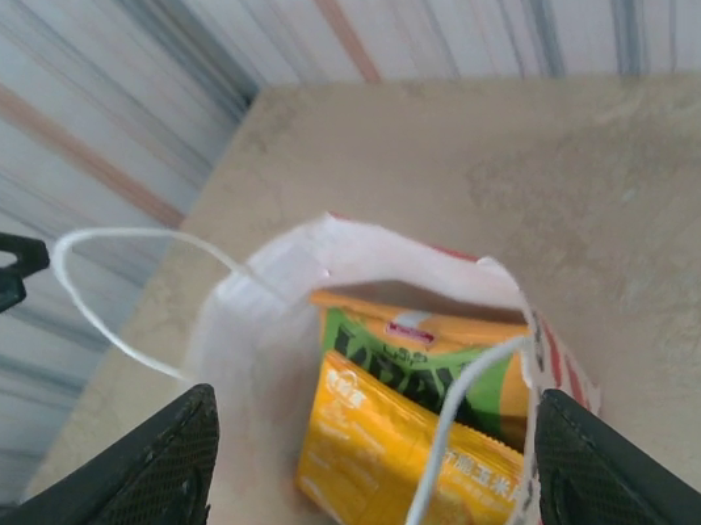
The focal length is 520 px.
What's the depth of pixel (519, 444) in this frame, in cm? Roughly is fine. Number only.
29
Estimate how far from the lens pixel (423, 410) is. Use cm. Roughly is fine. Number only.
28
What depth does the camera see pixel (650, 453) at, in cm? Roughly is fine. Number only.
38
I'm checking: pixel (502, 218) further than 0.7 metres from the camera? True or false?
false
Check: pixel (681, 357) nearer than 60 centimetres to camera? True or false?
true
